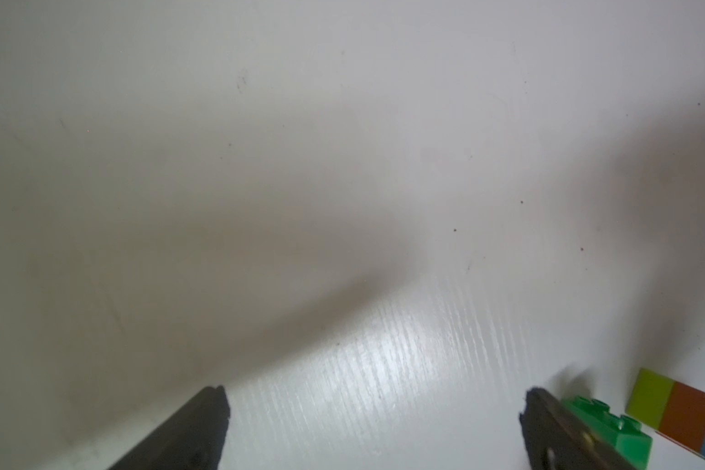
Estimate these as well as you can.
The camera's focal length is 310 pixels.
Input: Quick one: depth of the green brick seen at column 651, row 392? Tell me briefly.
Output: 19.8 cm, roughly.
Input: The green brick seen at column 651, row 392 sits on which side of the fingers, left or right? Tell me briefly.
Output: The green brick seen at column 651, row 392? right.
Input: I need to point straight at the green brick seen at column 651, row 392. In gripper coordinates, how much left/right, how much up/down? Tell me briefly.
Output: It's 18.0 cm to the right and 8.9 cm down.
